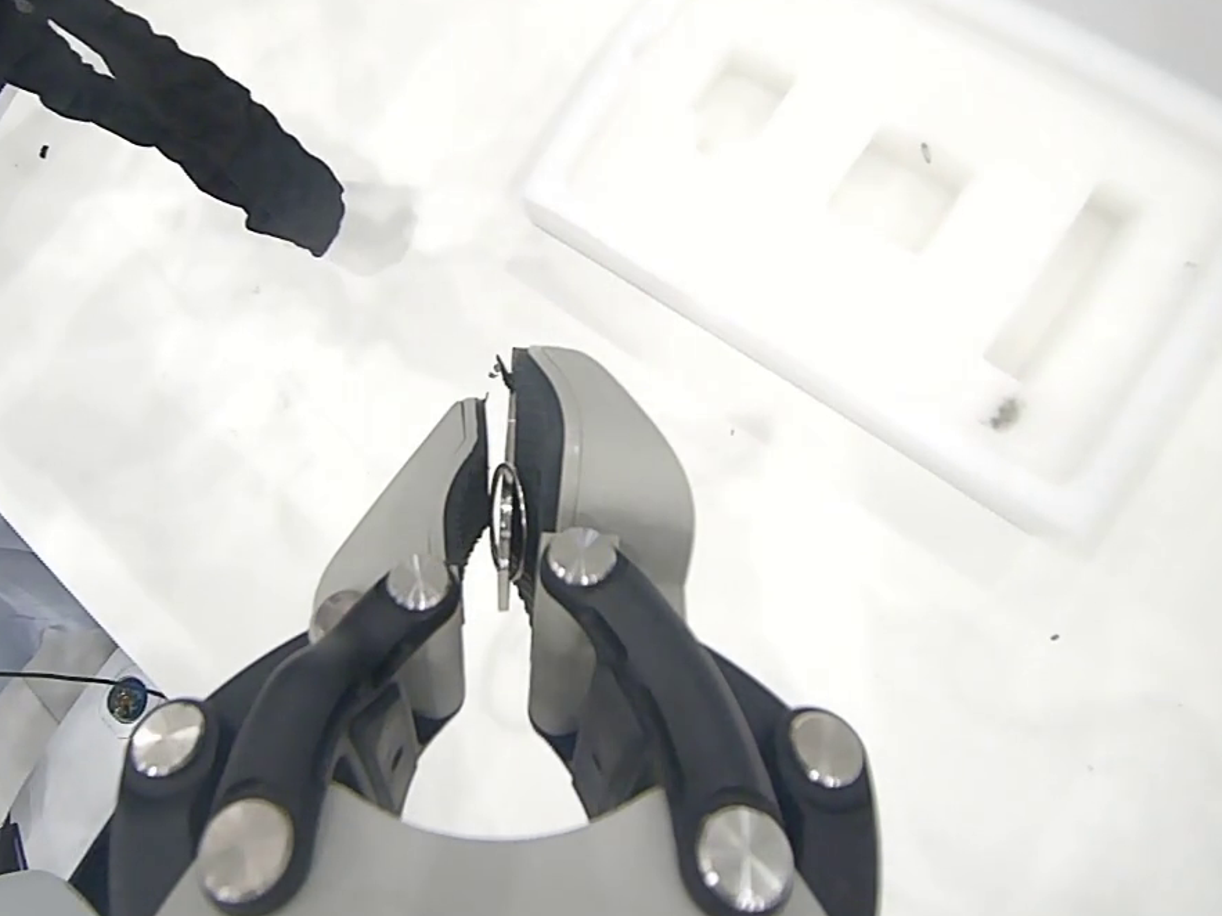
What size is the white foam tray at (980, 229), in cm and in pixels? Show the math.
True span ~ 32.3 cm
Opposite edges: (633, 15), (1204, 364)
Span in pixels = sqrt((1204 - 633)**2 + (364 - 15)**2) = 669 px
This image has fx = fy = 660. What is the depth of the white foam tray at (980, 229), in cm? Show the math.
Depth = focal length * true span / span in pixels = 660 * 32.3 / 669 = 31.9 cm
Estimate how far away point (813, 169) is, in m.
0.327
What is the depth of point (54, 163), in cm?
48.7
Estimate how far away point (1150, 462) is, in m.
0.303
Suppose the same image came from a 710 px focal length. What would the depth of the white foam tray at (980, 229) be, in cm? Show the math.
Depth = focal length * true span / span in pixels = 710 * 32.3 / 669 = 34.3 cm
